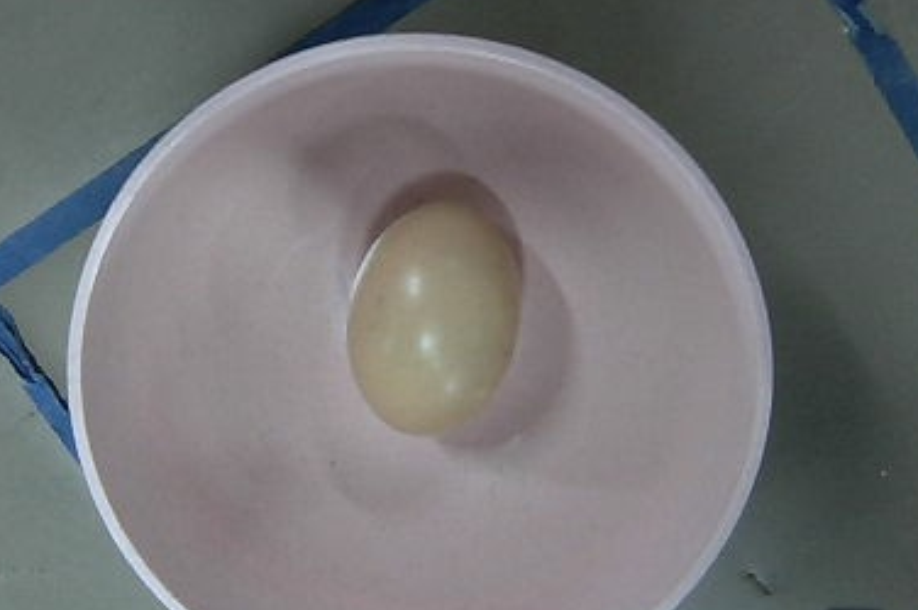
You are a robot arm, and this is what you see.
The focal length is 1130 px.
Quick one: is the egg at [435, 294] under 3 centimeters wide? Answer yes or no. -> No
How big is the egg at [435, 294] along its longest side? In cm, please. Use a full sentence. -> At its longest, the egg at [435, 294] measures roughly 5.7 centimeters.
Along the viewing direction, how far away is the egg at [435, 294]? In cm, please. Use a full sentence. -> The camera's distance to the egg at [435, 294] comes out to 26.5 centimeters.
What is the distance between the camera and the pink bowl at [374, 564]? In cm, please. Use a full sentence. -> The camera is separated from the pink bowl at [374, 564] by 28.4 centimeters.
